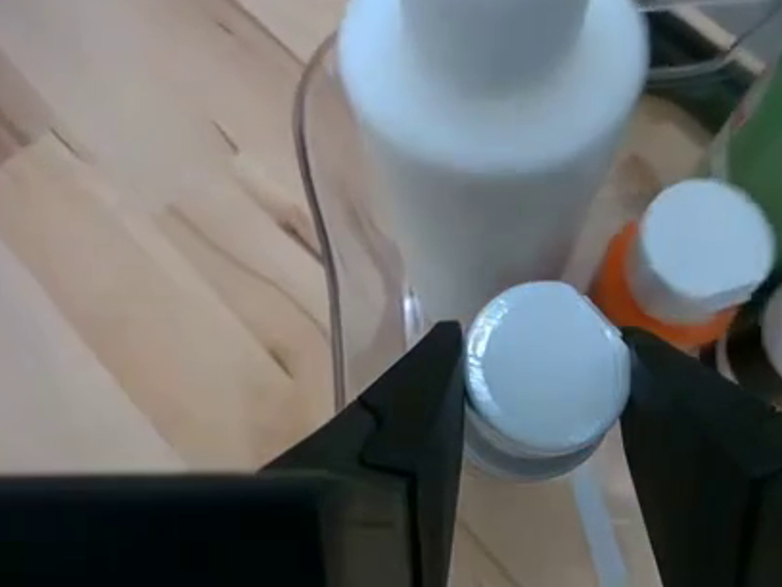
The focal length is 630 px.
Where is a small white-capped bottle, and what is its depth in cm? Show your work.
Location: (547, 353)
Opposite edges: (545, 478), (549, 283)
Apparent size = sqrt((549 - 545)^2 + (478 - 283)^2) = 195 px
True size: about 3.1 cm
Distance from the camera = focal length * true size / apparent size = 630 * 3.1 / 195 = 10.0 cm
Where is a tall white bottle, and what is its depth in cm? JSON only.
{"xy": [495, 31], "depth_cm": 7.9}
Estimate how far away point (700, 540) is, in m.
0.07
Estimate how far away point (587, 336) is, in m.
0.10
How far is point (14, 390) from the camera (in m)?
0.21
